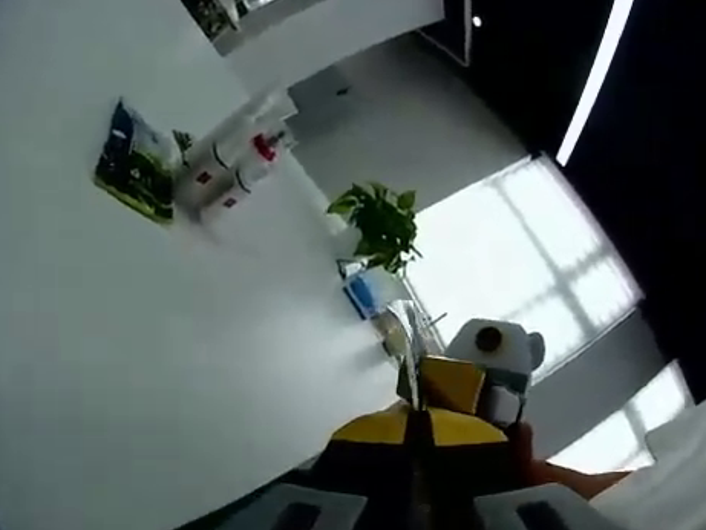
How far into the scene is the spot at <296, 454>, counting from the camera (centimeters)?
I'd say 31.3 cm.
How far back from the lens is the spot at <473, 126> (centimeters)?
Close to 276.3 cm.
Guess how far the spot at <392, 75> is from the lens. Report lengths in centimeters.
Looks like 312.3 cm.
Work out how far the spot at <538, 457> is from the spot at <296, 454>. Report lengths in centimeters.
About 254.6 cm, straight-line.
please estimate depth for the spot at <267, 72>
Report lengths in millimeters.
Roughly 2410 mm from the viewpoint.
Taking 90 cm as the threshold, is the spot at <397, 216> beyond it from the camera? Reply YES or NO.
YES
